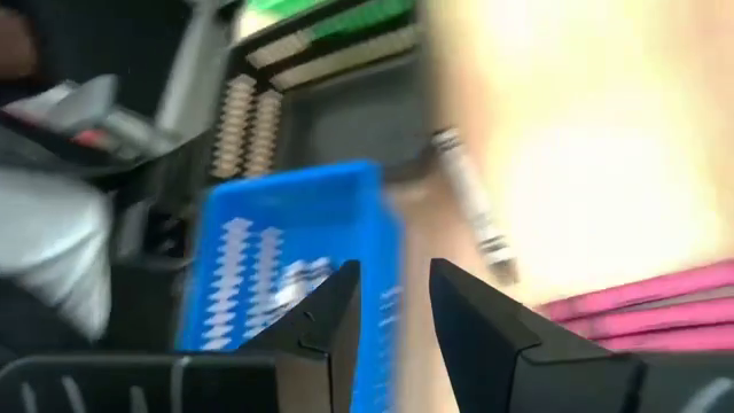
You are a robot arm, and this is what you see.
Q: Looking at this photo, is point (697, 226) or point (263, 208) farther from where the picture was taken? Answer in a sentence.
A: Of point (697, 226) and point (263, 208), the more distant from the viewpoint is point (263, 208).
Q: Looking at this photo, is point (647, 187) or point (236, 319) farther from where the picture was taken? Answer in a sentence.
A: Of point (647, 187) and point (236, 319), the more distant from the viewpoint is point (236, 319).
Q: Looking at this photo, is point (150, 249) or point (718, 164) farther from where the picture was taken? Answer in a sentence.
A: Of point (150, 249) and point (718, 164), the more distant from the viewpoint is point (150, 249).
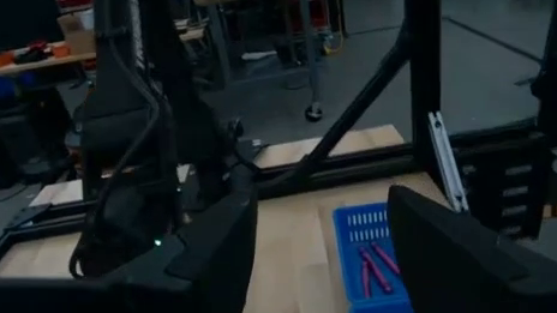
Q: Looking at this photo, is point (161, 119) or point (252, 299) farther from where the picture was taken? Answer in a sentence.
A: Of point (161, 119) and point (252, 299), the more distant from the viewpoint is point (252, 299).
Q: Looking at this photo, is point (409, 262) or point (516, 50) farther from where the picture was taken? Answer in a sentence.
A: Of point (409, 262) and point (516, 50), the more distant from the viewpoint is point (516, 50).
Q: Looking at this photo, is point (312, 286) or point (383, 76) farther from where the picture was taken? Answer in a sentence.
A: Of point (312, 286) and point (383, 76), the more distant from the viewpoint is point (383, 76).
